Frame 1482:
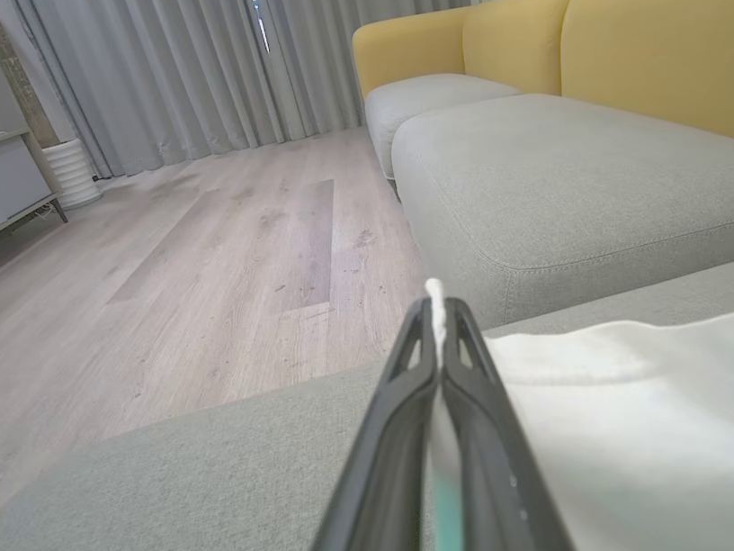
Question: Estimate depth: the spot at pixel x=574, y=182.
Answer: 0.59 meters

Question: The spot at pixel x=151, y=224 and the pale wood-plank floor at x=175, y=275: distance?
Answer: 0.73 meters

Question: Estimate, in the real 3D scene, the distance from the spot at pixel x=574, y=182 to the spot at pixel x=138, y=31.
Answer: 3.49 meters

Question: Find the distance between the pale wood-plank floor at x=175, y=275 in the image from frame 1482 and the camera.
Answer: 1.60 meters

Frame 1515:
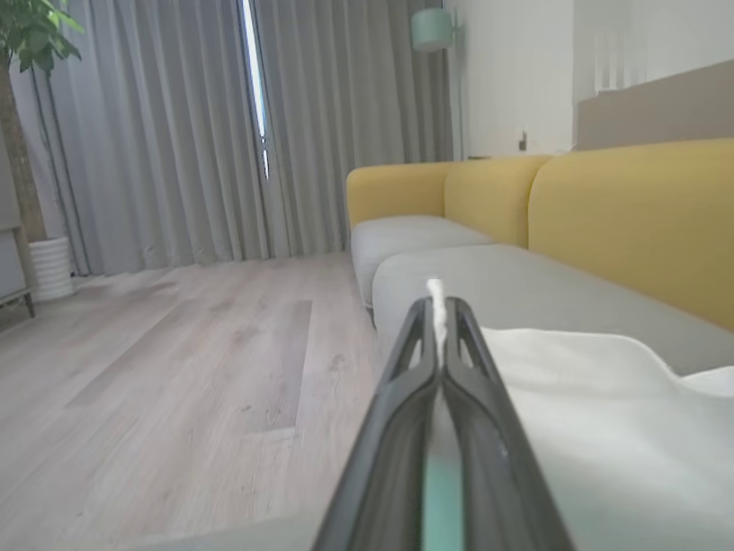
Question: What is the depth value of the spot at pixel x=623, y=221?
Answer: 1.02 meters

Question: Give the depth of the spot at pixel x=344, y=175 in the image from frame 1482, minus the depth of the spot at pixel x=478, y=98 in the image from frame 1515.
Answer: -0.56 meters

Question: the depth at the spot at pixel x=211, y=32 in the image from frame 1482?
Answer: 3.16 meters

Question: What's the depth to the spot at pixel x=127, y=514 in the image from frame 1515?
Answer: 0.96 meters

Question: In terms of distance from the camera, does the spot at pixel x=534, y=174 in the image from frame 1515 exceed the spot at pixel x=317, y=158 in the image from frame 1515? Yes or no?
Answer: No

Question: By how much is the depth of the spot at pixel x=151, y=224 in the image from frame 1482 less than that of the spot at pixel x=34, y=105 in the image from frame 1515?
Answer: 1.14 meters

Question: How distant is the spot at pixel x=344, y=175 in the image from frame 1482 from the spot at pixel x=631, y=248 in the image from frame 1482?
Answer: 1.94 meters

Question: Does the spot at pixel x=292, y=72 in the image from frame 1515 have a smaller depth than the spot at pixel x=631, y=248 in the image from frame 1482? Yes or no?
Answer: No

